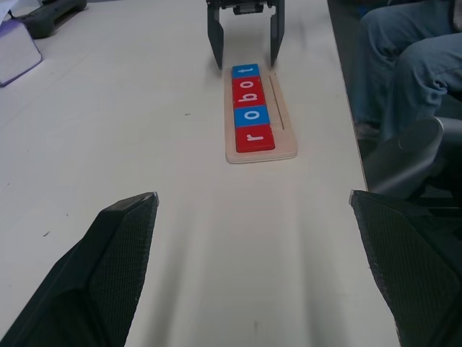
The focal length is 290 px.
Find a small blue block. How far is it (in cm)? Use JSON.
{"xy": [255, 115], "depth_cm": 25.6}
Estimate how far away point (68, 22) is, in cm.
54.2
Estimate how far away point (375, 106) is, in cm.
95.8
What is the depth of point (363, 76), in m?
0.951
